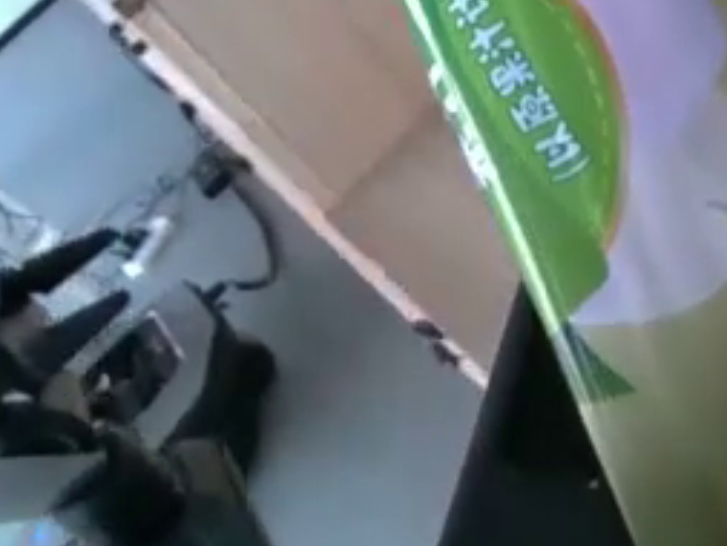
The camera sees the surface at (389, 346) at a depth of 1915mm.
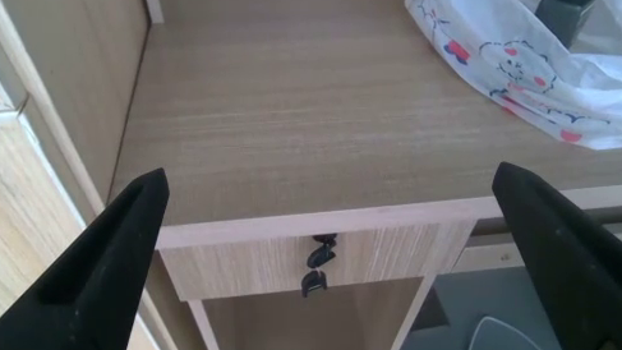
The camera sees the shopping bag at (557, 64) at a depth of 367mm.
